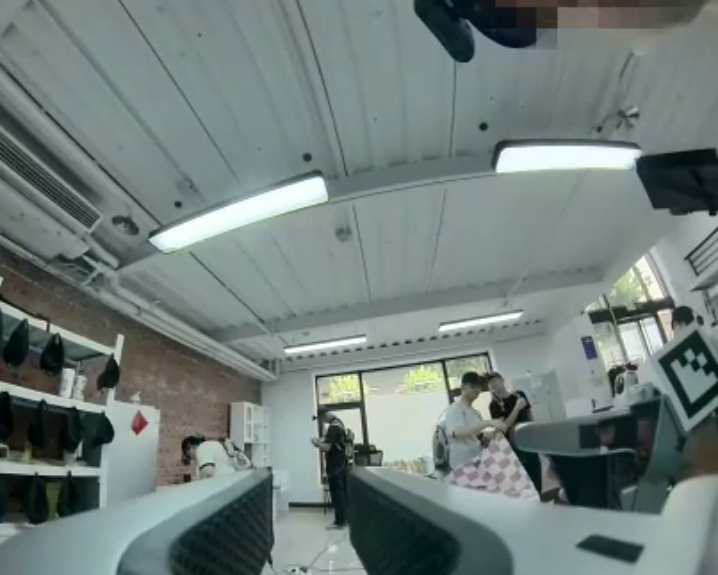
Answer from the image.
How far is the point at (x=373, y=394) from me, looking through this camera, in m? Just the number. 4.95
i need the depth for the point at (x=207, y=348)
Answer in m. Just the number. 3.34
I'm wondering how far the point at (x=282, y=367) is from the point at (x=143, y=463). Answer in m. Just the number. 3.80
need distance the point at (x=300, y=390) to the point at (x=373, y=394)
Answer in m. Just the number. 1.46
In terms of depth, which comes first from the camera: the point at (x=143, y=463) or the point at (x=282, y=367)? point at (x=143, y=463)
